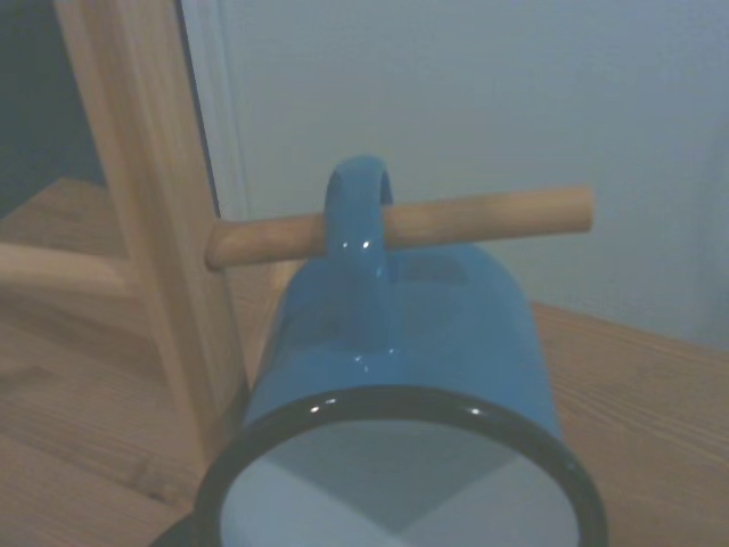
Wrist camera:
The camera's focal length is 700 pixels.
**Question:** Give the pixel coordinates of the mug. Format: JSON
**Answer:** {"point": [394, 342]}

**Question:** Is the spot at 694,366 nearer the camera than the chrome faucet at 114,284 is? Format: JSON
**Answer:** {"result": null}

